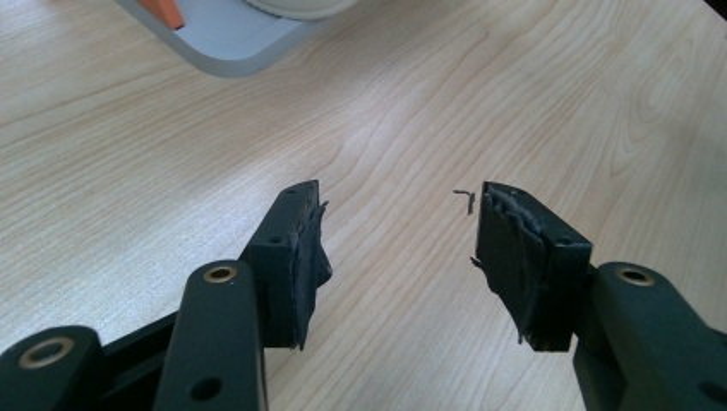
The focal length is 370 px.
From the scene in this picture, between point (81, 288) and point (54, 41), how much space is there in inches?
4.32

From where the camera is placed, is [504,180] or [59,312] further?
[504,180]

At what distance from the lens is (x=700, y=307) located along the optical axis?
227mm

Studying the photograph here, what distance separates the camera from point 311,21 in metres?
0.198

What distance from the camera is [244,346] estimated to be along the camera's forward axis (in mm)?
55

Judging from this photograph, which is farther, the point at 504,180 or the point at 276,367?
the point at 504,180

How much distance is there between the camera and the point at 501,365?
169 mm

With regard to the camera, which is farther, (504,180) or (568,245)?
(504,180)

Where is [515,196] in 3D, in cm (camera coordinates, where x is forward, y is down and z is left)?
(9.2, -0.2, -3.8)

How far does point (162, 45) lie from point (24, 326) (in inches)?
5.08

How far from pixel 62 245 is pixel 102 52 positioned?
0.293ft

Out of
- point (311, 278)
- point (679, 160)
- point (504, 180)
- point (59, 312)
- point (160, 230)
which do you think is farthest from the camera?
point (679, 160)

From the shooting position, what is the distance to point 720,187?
287mm

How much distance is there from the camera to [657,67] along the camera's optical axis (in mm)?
328

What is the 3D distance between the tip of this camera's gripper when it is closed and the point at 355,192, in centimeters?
6.8

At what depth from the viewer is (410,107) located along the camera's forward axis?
211 mm

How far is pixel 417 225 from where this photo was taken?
0.183 meters

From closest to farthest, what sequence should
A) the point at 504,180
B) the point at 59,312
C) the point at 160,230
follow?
1. the point at 59,312
2. the point at 160,230
3. the point at 504,180

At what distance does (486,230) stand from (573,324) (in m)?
0.030

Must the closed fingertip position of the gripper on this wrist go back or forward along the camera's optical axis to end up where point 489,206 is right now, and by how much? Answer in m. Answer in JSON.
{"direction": "back", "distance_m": 0.018}

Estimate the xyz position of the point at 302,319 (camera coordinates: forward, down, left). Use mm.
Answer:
(84, 26, 14)

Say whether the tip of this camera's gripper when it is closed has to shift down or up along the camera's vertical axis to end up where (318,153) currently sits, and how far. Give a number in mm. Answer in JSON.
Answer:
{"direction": "up", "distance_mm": 33}

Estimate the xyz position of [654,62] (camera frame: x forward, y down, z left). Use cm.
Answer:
(32.9, -12.8, -25.9)

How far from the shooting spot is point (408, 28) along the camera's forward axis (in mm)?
237

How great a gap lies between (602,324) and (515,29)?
0.885 ft

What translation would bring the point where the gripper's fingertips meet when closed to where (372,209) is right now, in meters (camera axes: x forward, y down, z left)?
(0.065, -0.006, 0.005)

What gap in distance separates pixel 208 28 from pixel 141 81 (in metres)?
0.040
